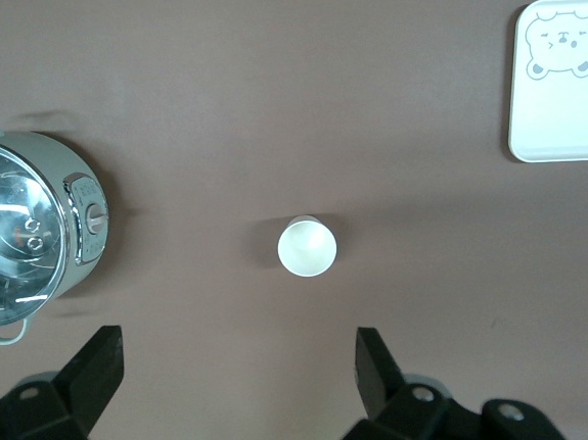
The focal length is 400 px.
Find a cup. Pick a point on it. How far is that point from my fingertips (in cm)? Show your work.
Where the fingertips would meet: pixel (239, 349), depth ≈ 16.4 cm
Cup: pixel (306, 246), depth ≈ 51.7 cm
Forward = object depth - fingertip depth = 51.7 - 16.4 = 35.3 cm
Right of the fingertips ≈ 6.5 cm
Down from the fingertips ≈ -0.1 cm
Total distance = √(forward² + right² + down²) = √(35.3² + 6.5² + (-0.1)²) = 35.9 cm
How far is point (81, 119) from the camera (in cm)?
58.4
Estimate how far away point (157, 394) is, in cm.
65.8
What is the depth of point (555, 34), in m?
0.545
